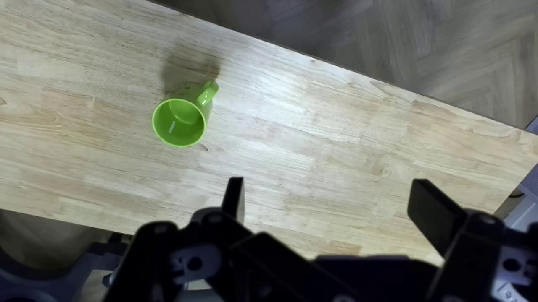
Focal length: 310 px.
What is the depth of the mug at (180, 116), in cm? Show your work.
Actual size ≈ 11.4 cm
Opposite edges: (171, 145), (191, 83)
Apparent size = √((191 − 171)² + (145 − 83)²) = 65 px
Distance = focal length × actual size / apparent size = 310 × 11.4 / 65 = 54.4 cm
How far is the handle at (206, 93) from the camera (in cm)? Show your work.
Actual size ≈ 4.6 cm
Opposite edges: (199, 104), (214, 81)
Apparent size = √((214 − 199)² + (104 − 81)²) = 27 px
Distance = focal length × actual size / apparent size = 310 × 4.6 / 27 = 52.8 cm
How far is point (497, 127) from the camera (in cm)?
63.5
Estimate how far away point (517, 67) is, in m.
1.279
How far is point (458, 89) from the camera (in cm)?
130.8
